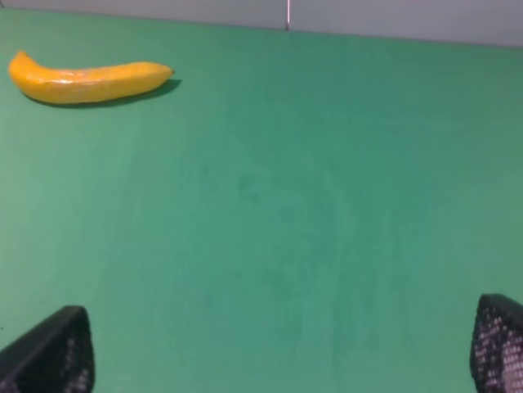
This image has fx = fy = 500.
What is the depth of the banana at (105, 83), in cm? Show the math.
Physical size ≈ 16.2 cm
Edges: (10, 75), (157, 88)
Size in the image = √((157 - 10)² + (88 - 75)²) = 148 px
Distance from the camera = focal length · physical size / size in the image = 500 · 16.2 / 148 = 54.7 cm
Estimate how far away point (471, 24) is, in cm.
63.9
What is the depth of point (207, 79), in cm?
60.1
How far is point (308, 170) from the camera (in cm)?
50.3
